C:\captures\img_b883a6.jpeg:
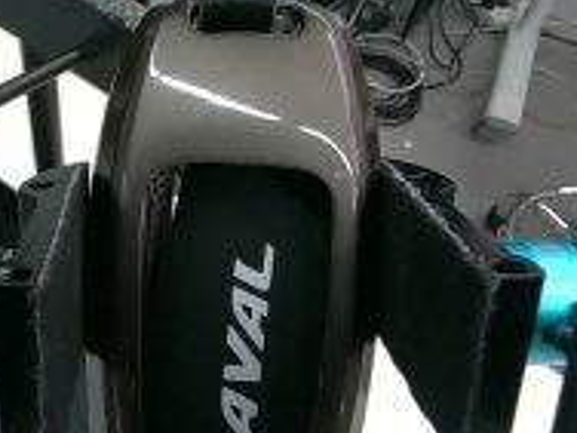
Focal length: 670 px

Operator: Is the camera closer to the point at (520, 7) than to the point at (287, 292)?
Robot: No.
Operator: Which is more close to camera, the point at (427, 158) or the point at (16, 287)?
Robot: point at (16, 287)
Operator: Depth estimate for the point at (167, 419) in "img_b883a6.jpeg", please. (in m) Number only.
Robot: 0.089
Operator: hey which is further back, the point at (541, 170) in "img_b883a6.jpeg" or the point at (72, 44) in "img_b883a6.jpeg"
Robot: point at (541, 170) in "img_b883a6.jpeg"
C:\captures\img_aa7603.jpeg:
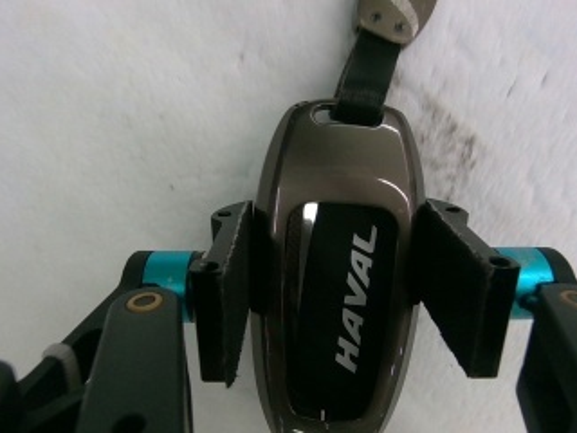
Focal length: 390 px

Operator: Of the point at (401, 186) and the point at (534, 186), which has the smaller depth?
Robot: point at (401, 186)
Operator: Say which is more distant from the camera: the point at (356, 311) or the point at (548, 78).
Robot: point at (548, 78)
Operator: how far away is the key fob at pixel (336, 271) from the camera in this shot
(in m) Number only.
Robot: 0.083
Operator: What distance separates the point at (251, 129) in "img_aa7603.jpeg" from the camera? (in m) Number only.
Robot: 0.114
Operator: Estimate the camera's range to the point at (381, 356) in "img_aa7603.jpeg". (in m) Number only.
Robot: 0.085
